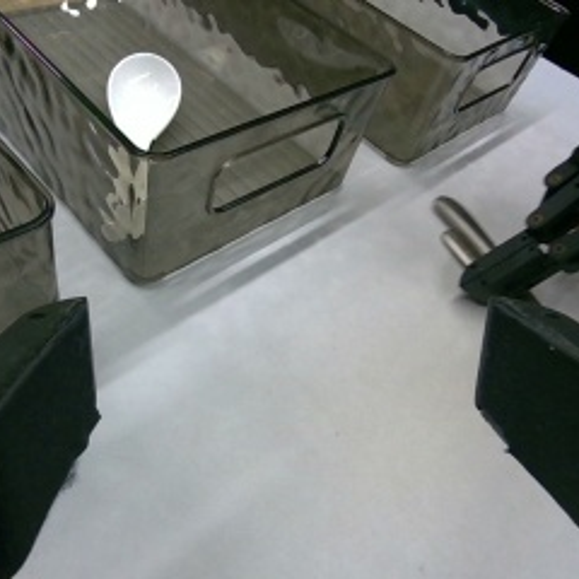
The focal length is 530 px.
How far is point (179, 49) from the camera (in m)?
0.37
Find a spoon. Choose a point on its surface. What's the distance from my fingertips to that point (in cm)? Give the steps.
Where the fingertips would meet: at (290, 324), depth ≈ 11.4 cm
Spoon: at (145, 83), depth ≈ 30.7 cm
Ahead = object depth − fingertip depth = 30.7 − 11.4 = 19.3 cm
Right of the fingertips ≈ -6.8 cm
Down from the fingertips ≈ -12.9 cm
Total distance = √(ahead² + right² + down²) = √(19.3² + (-6.8)² + (-12.9)²) = 24.2 cm
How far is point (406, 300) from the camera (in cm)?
27.0
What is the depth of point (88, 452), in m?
0.19
